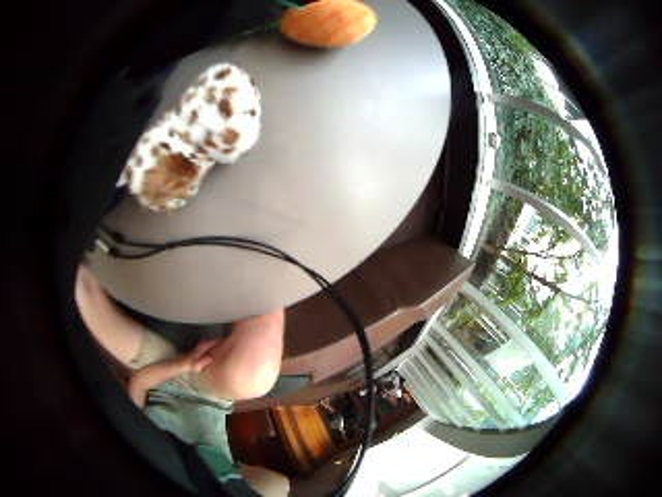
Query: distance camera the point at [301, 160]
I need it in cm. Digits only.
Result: 18.5
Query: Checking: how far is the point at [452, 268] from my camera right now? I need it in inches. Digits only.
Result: 32.0
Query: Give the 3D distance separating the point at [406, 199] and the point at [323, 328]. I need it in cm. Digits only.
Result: 57.0
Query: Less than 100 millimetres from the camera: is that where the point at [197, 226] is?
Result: No.
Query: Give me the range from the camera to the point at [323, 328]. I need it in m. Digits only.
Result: 0.590
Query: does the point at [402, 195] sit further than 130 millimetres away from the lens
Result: Yes.
